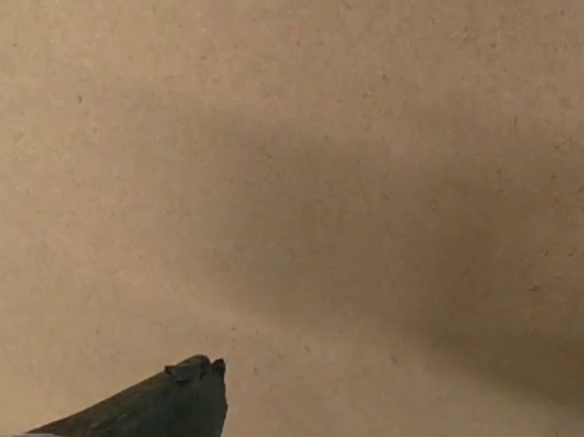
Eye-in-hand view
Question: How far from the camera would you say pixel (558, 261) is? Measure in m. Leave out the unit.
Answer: 0.148

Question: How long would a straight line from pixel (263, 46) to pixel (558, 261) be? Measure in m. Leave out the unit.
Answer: 0.074

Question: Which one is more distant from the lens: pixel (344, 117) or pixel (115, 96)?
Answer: pixel (115, 96)

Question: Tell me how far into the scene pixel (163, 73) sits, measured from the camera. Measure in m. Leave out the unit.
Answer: 0.177

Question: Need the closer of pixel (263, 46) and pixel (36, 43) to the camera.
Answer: pixel (263, 46)

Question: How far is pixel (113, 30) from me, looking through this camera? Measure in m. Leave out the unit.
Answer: 0.179

